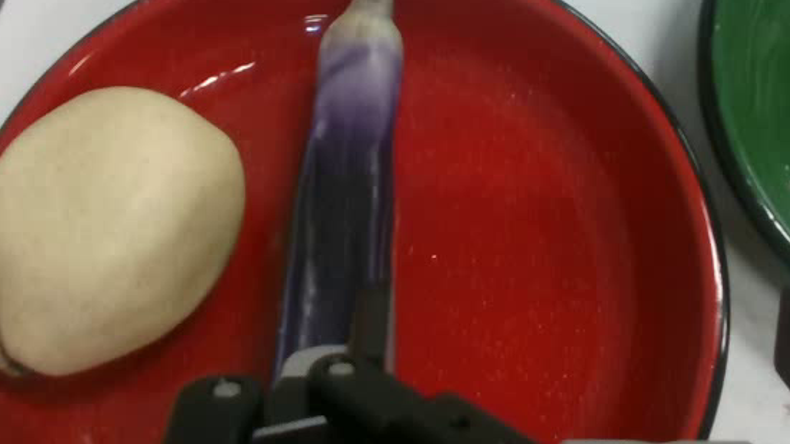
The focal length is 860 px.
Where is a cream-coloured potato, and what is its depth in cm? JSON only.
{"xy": [103, 224], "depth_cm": 24.6}
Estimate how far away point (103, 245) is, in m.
0.245
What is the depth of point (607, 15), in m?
0.342
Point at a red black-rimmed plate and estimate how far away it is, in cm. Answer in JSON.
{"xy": [551, 239], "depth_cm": 30.3}
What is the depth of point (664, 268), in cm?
28.0
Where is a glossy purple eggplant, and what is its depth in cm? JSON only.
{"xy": [343, 224], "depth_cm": 27.6}
